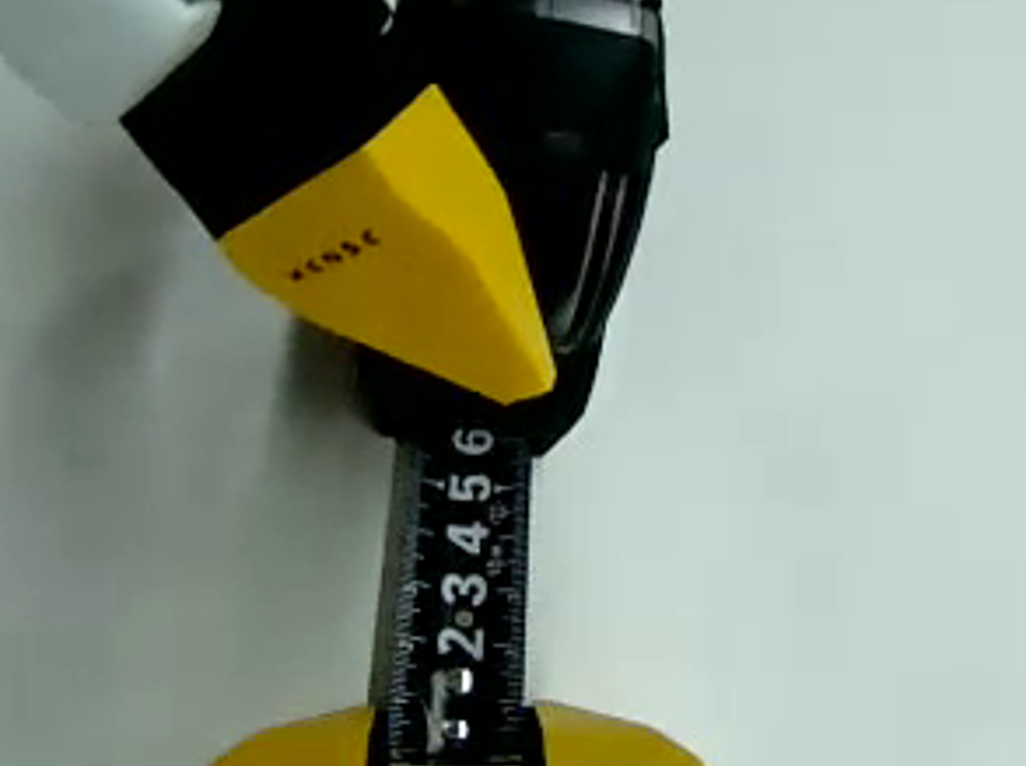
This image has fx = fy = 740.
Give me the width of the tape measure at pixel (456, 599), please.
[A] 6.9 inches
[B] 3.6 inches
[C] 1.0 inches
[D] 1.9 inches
[C]
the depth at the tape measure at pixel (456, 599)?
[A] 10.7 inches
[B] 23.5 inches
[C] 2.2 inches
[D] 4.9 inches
[D]
